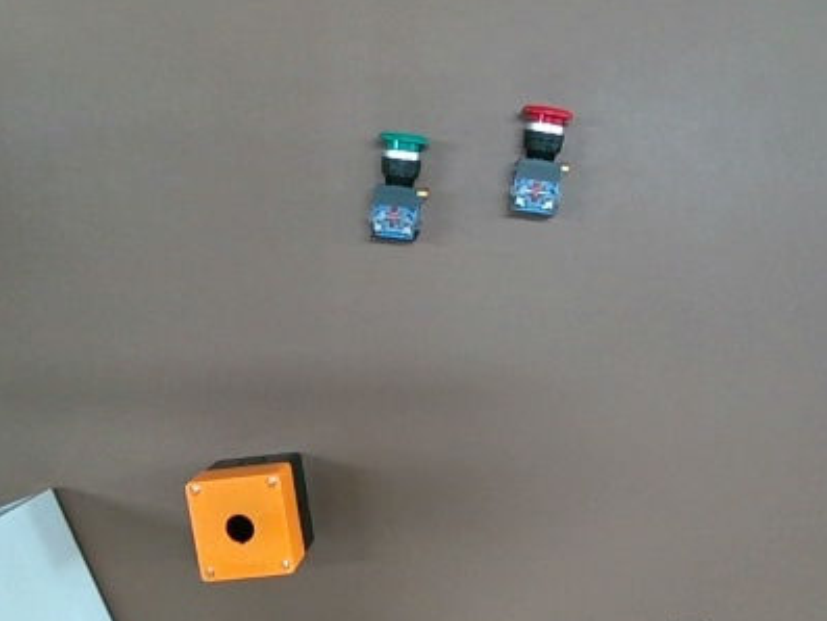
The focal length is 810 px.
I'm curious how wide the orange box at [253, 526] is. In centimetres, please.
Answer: 8.6
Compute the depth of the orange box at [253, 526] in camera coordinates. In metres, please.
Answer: 0.613
